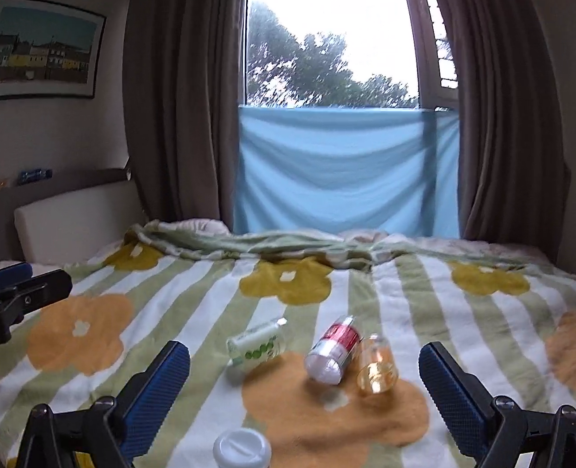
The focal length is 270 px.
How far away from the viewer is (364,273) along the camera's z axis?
0.729m

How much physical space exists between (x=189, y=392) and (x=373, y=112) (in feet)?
4.124

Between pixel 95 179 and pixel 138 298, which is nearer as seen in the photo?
pixel 138 298

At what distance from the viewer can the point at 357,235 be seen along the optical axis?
3.290ft

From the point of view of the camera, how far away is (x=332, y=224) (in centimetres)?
128.5

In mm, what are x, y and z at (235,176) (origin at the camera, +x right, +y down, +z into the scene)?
(-244, -270, 1244)

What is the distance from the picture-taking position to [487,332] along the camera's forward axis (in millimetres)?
419

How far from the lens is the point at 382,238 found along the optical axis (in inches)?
37.57

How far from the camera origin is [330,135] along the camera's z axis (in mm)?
1202

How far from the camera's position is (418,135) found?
111.4 centimetres

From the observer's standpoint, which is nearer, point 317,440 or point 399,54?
point 317,440

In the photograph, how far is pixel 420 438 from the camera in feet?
0.801

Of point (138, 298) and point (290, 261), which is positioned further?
point (290, 261)

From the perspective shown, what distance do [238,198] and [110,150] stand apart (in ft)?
2.414

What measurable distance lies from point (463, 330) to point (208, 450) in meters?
0.509

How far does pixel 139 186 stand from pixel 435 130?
4.727 ft

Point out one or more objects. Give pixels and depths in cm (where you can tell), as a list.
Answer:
- striped flower blanket [458,319]: 47.2 cm
- clear amber-tinted glass cup [376,366]
- white jar [243,461]: 18.9 cm
- red-labelled bottle [332,349]: 38.3 cm
- green-labelled bottle [258,344]: 41.3 cm

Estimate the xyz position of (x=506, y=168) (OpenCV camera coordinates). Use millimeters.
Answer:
(927, -319, 874)
